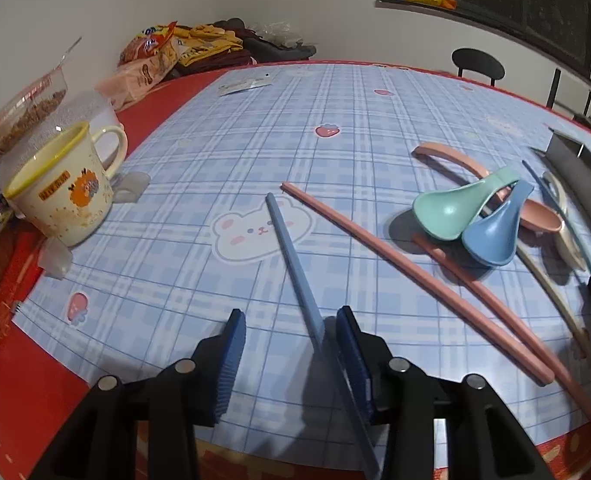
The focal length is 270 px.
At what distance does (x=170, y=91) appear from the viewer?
470 millimetres

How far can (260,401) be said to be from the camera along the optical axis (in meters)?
0.105

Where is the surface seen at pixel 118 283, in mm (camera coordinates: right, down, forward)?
(-124, 29, 155)

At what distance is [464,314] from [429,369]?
0.037 m

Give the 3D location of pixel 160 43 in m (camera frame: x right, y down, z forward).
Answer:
(-0.351, -0.526, 0.492)

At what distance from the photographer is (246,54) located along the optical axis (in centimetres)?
66.9

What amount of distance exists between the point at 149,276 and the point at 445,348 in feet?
0.596

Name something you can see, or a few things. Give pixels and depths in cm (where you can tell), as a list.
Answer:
- green spoon (448, 209): 14.8 cm
- blue spoon (493, 232): 13.7 cm
- pink spoon (539, 217)
- yellow-rimmed mug (62, 189)

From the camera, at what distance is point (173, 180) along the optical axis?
0.227 metres

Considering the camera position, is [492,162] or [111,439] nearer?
[111,439]

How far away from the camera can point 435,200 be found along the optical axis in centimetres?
15.0

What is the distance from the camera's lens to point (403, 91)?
0.339 m

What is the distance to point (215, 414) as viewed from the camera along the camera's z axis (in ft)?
0.195

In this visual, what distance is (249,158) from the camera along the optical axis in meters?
0.233

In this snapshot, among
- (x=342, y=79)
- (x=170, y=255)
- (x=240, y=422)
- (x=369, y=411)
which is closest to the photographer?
(x=369, y=411)

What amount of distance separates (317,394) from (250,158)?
0.654 ft

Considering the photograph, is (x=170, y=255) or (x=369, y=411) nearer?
(x=369, y=411)

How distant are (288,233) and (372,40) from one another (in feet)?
4.068
